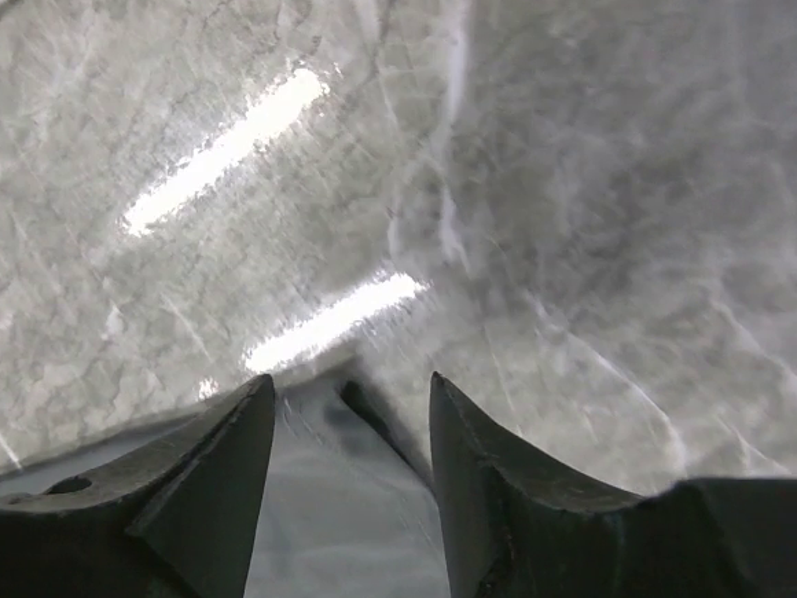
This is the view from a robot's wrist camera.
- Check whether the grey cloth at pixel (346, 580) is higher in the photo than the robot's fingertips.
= no
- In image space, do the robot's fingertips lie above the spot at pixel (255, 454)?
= yes
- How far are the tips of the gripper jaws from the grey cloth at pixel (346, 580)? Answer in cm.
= 14
